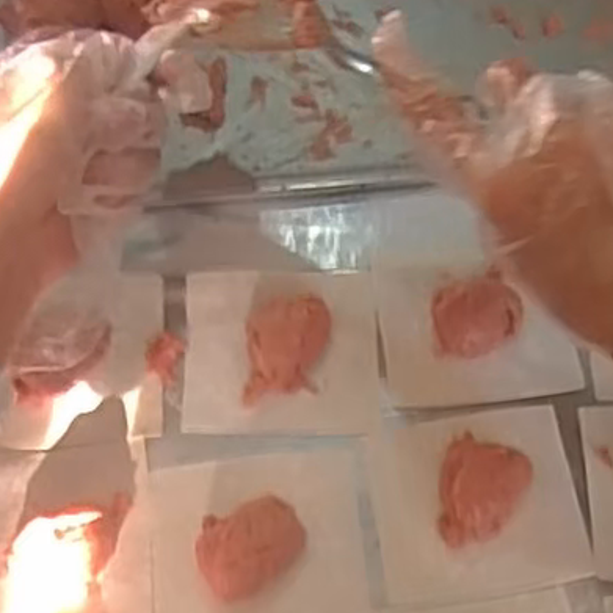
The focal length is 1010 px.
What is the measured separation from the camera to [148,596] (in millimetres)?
390

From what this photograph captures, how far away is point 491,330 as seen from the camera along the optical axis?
0.43 meters

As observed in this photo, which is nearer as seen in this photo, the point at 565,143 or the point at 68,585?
the point at 565,143

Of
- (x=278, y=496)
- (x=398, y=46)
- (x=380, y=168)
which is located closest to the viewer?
(x=398, y=46)

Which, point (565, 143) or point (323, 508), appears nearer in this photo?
point (565, 143)

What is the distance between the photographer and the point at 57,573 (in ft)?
1.25

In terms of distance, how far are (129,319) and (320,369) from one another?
3.40 inches

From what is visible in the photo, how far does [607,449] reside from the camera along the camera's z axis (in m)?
0.41

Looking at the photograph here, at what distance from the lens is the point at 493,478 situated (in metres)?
0.39

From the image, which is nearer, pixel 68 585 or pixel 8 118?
pixel 8 118

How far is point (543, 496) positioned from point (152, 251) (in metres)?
0.21

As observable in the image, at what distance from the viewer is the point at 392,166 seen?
0.48 m

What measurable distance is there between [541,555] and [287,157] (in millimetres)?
222

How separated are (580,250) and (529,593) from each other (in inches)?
5.54

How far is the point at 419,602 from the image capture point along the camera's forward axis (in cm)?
38.4

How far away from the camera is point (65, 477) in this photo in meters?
0.41

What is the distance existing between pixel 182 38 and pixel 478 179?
0.14 meters

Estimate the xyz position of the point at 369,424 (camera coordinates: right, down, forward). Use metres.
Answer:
(0.027, 0.050, 0.422)

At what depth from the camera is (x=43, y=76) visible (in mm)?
348

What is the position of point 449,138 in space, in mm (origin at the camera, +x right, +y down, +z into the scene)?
(50, -58, 353)

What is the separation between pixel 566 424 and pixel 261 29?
203 millimetres

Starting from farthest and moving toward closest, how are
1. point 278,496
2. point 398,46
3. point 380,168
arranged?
point 380,168 → point 278,496 → point 398,46

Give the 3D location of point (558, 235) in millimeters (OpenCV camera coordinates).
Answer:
(85, -23, 337)
